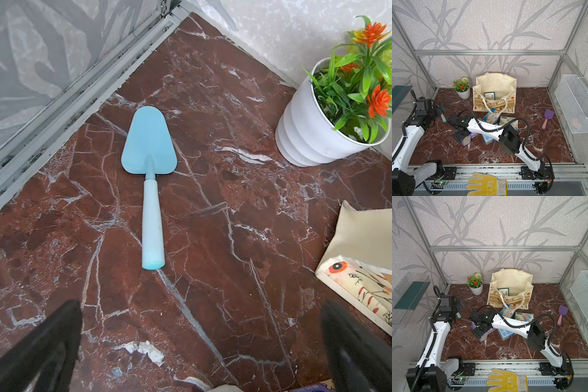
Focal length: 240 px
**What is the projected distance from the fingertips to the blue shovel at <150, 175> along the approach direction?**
8.5 inches.

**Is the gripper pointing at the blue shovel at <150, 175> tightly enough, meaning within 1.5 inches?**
No.

